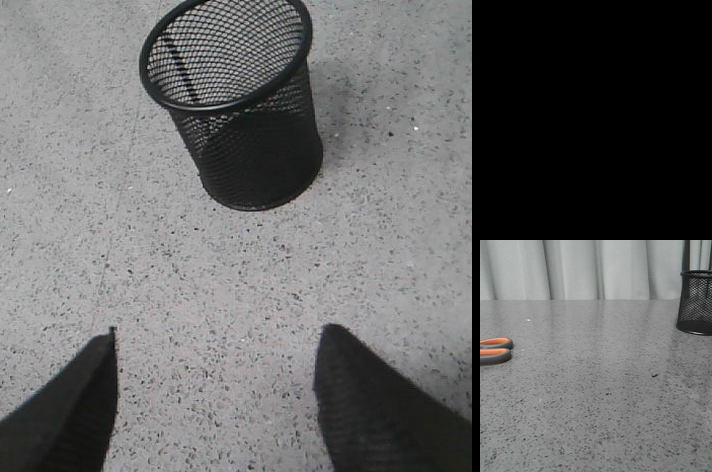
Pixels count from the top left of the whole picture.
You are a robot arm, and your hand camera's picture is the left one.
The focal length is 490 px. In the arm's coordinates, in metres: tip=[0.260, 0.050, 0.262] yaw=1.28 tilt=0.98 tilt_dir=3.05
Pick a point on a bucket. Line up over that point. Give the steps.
Bucket: pixel (239, 113)
Where the gripper would land: (312, 462)
Offset right in the picture ≈ -0.001 m
Offset up in the picture ≈ 0.140 m
Picture right, in the arm's axes = (cos(yaw), sin(yaw)) = (cos(1.28), sin(1.28)) = (0.287, 0.958)
Picture up, in the arm's axes = (-sin(yaw), cos(yaw)) = (-0.958, 0.287)
Move = offset right × picture right + offset up × picture up = -0.001 × (0.287, 0.958) + 0.140 × (-0.958, 0.287) = (-0.134, 0.039) m
Goal = tip + move = (0.260, 0.050) + (-0.134, 0.039) = (0.126, 0.089) m
Length of the move = √((-0.134)² + 0.039²) = 0.140 m
Lined up before the move (within 0.02 m)? 0.140 ≥ 0.02, so no
